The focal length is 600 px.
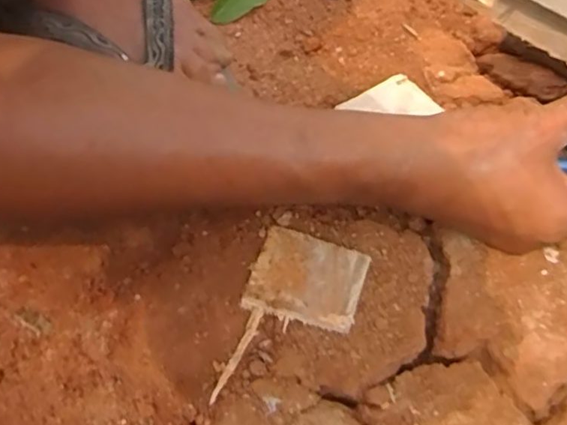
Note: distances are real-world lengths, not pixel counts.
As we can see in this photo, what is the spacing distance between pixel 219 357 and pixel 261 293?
0.123 ft

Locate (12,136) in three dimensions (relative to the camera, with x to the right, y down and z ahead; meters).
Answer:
(-0.100, -0.028, 0.227)

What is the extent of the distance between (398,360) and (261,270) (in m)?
0.085

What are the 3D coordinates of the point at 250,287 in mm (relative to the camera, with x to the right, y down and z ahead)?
(-17, 39, 316)

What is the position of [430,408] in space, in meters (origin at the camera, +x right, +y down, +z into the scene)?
(0.070, 0.094, 0.287)

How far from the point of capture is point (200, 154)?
255 millimetres

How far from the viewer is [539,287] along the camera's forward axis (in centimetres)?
31.7

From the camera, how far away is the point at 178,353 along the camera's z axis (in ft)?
0.982

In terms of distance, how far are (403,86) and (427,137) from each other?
0.451 ft

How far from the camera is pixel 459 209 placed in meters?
0.291

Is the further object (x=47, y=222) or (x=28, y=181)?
(x=47, y=222)

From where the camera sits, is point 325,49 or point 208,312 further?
point 325,49

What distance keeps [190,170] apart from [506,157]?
0.150 meters

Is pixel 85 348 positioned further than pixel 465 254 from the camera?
No

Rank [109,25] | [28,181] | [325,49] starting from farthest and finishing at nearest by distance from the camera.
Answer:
[325,49]
[109,25]
[28,181]

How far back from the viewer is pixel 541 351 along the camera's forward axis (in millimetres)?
293

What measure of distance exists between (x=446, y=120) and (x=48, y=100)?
17.9 cm

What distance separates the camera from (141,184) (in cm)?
25.3

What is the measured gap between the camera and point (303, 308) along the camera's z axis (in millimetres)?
309

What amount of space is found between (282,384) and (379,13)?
0.296m

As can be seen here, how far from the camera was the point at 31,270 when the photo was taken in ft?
1.018

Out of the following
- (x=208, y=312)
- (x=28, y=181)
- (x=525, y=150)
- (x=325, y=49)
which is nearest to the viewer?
(x=28, y=181)

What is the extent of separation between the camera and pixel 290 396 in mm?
290
